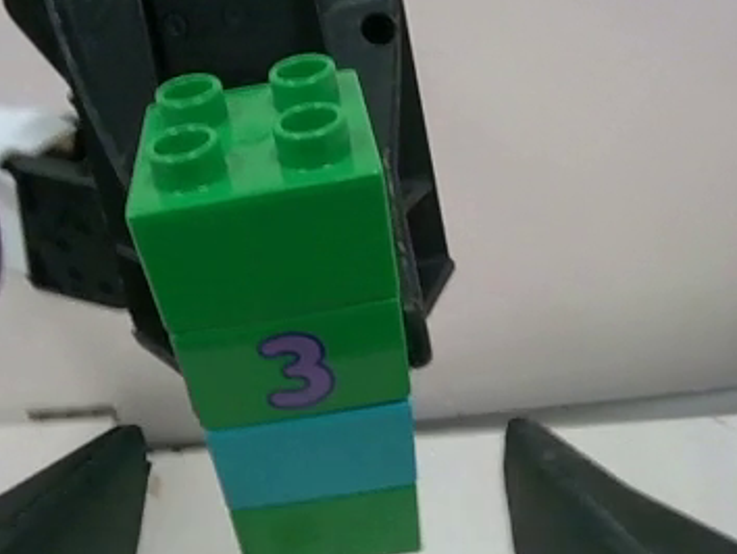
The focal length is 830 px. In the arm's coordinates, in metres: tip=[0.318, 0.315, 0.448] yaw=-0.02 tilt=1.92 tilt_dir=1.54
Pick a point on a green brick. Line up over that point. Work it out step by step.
Green brick: at (259, 217)
Where the gripper would land: (325, 439)
Error right in the picture ≈ -0.003 m
Error up in the picture ≈ -0.026 m, ignoring height (the point only appears above the landing spot because of the viewpoint)
Picture right, in the arm's axes = (cos(yaw), sin(yaw)) = (cos(-0.02), sin(-0.02)) = (1.000, -0.020)
Picture up, in the arm's axes = (-sin(yaw), cos(yaw)) = (0.020, 1.000)
Move = error right × picture right + error up × picture up = -0.003 × (1.000, -0.020) + (-0.026) × (0.020, 1.000) = (-0.004, -0.026) m
Goal = tip + move = (0.318, 0.315) + (-0.004, -0.026) = (0.314, 0.289) m
Length of the move = √((-0.004)² + (-0.026)²) = 0.026 m
Lined up before moving (within 0.02 m)? 0.026 ≥ 0.02, so no
